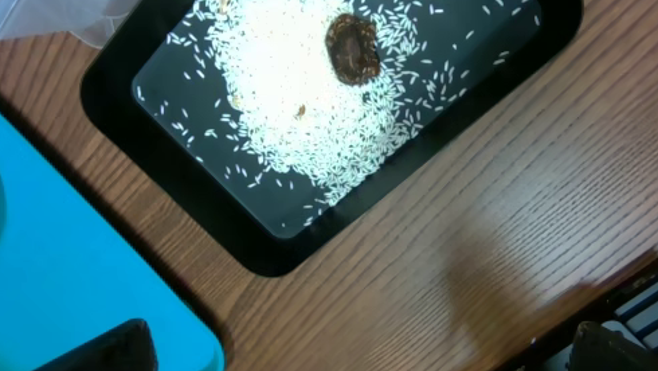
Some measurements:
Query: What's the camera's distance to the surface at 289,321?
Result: 38.1 cm.
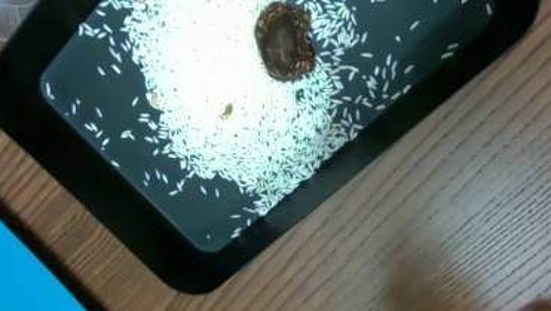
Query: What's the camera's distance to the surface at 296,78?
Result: 30.0 cm.
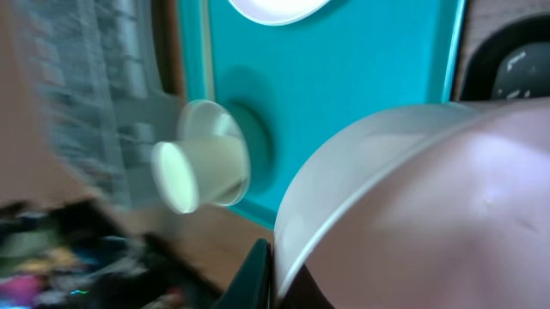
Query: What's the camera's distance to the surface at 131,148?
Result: 38.8 cm.
